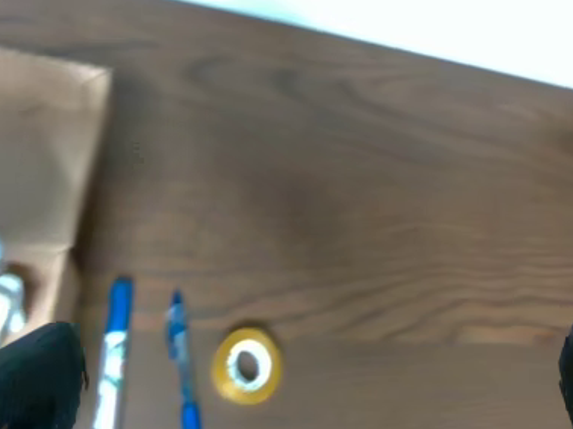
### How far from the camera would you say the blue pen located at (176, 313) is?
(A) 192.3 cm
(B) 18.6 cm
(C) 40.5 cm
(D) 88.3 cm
(C) 40.5 cm

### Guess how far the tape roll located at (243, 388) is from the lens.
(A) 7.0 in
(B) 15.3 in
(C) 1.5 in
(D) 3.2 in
(B) 15.3 in

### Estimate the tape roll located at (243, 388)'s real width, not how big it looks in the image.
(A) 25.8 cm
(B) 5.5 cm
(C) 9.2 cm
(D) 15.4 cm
(B) 5.5 cm

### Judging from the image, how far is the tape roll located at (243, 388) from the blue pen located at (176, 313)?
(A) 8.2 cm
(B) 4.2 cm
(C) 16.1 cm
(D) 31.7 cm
(A) 8.2 cm

